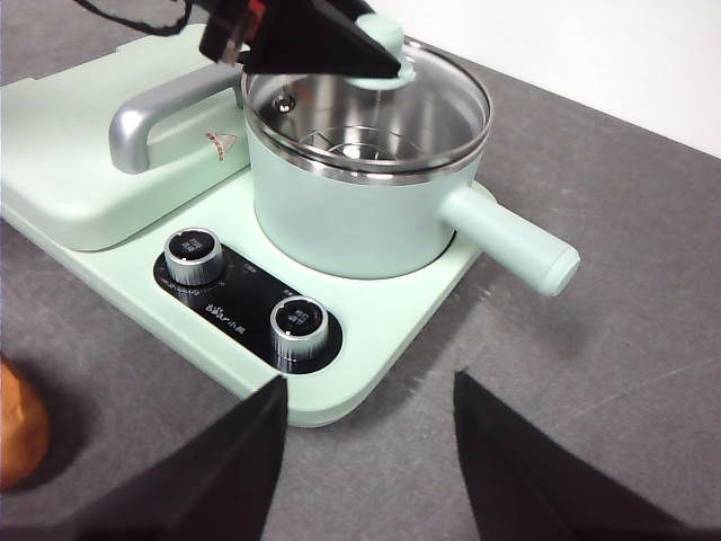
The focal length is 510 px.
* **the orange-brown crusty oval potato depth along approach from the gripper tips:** 4.5 inches
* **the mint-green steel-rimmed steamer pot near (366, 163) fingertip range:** 6.8 inches
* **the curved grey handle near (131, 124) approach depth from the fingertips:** 8.8 inches
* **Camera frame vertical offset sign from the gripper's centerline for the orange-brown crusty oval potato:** down
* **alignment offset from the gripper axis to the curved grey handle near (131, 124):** left by 5.8 inches; up by 1.6 inches
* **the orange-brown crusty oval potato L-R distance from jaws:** left by 7.1 inches
